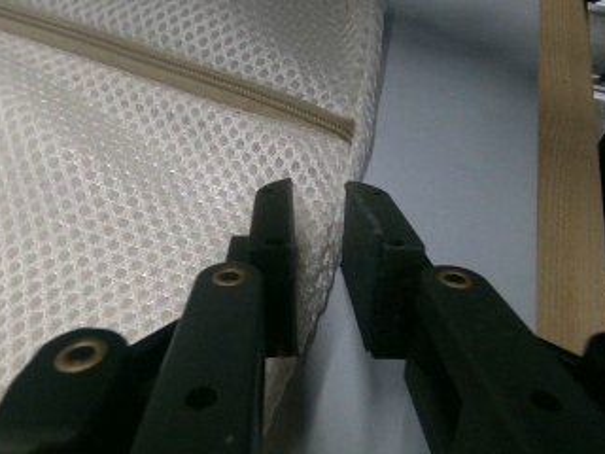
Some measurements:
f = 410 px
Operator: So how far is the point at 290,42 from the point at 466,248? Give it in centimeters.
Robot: 8.3 centimeters.
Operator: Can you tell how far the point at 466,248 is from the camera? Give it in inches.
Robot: 4.4 inches.
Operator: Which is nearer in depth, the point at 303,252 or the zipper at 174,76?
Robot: The point at 303,252.
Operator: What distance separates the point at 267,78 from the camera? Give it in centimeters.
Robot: 12.0 centimeters.
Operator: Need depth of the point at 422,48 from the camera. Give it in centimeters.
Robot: 16.0 centimeters.
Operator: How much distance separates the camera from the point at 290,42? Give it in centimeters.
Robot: 13.1 centimeters.
